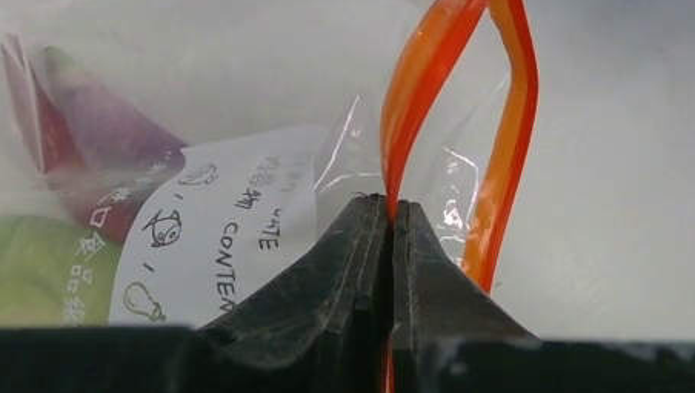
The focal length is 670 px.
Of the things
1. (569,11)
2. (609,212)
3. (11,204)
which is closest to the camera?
(11,204)

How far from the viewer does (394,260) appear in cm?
11.1

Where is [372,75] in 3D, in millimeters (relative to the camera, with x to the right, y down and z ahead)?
(16, -74, 402)

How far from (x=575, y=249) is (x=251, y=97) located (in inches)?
8.75

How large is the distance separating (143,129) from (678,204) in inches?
14.00

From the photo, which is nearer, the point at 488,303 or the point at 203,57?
the point at 488,303

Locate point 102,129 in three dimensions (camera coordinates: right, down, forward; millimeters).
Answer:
(-122, -34, 345)

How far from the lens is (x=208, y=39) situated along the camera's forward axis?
1.247ft

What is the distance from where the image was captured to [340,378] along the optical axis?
76mm

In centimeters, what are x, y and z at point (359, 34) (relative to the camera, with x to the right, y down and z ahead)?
(0.8, -10.0, 40.6)

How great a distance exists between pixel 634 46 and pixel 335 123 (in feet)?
0.827

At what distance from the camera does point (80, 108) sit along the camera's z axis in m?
0.346

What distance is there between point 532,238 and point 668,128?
0.155 m

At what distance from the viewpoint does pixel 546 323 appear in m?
0.399

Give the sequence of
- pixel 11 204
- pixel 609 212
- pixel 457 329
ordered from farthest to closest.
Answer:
1. pixel 609 212
2. pixel 11 204
3. pixel 457 329

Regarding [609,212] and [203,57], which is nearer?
[203,57]

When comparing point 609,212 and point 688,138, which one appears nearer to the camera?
point 609,212

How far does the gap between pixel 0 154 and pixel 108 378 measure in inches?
13.30

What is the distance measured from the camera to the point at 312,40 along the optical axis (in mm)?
397

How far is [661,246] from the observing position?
1.441ft

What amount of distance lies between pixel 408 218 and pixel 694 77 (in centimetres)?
45.3

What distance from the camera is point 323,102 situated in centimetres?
38.7

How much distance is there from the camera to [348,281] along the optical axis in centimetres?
9.8
